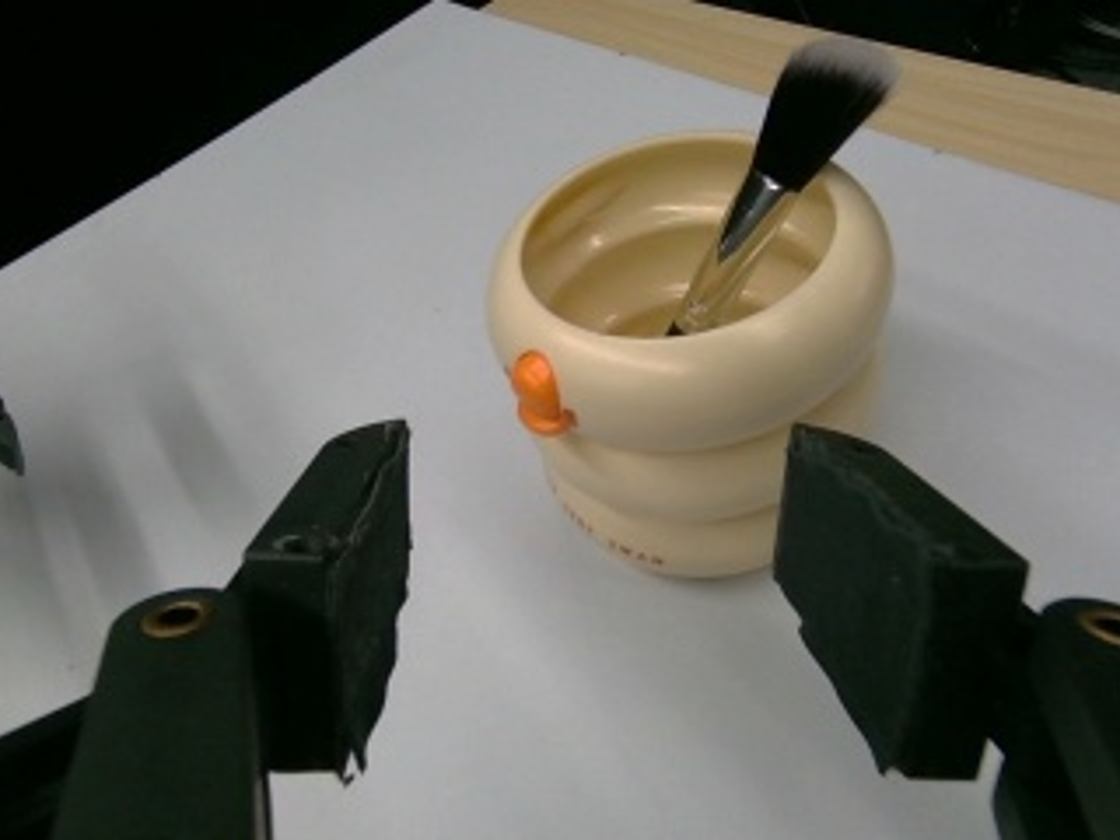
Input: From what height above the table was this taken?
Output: 0.224 metres.
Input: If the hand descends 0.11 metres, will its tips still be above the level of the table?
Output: Yes.
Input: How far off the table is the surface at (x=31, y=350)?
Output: 0.000 metres.
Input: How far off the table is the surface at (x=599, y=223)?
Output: 0.079 metres.
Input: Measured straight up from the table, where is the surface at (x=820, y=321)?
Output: 0.094 metres.
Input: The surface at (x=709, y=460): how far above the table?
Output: 0.066 metres.
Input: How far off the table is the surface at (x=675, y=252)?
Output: 0.060 metres.
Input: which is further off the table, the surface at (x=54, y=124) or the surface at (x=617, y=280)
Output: The surface at (x=617, y=280).
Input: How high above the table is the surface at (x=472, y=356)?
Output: 0.000 metres.
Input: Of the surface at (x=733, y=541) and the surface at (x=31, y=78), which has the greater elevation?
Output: The surface at (x=31, y=78).
